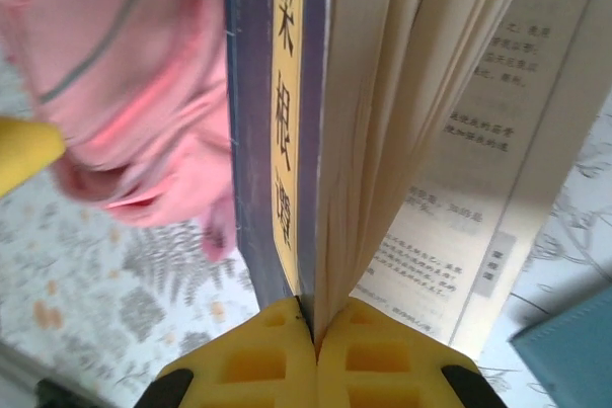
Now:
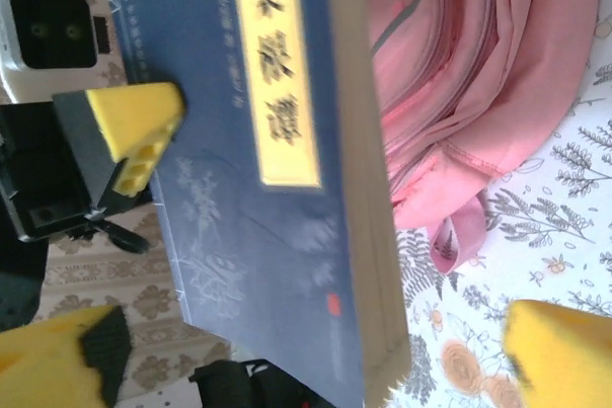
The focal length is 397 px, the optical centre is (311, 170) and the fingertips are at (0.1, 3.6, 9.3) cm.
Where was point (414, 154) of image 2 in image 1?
[165, 140]
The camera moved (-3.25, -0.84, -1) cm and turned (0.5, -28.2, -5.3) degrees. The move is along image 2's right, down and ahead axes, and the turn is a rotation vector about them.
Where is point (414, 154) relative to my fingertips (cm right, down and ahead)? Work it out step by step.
Match in image 1: (165, 140)
Lens distortion: small
With the camera's turn undone = (165, 140) rotated by (-0.5, 28.2, 5.3) degrees = (370, 141)
Parallax in x = 370 - 414 = -44 px
Pixels from centre = 370 - 311 = 59 px
Depth = (focal length * move right - pixels from centre * move ahead) / parallax = (397 * (-3.25) - 59 * (-1)) / (-44) = (-1290.25 - (-59)) / (-44) = -1231.25 / (-44) = 28.0 cm
Right of the camera = (x - centre x) * depth / focal length = (414 - 311) * 28.0 / 397 = 7.3 cm
Down from the camera = (y - centre y) * depth / focal length = (154 - 170) * 28.0 / 397 = -1.1 cm
Offset = (right, down, depth) - fingertips = (7.3, -1.1, 28.0) - (0.1, 3.6, 9.3) = (7.2, -4.7, 18.7) cm
Is that point where the fingertips would close? no
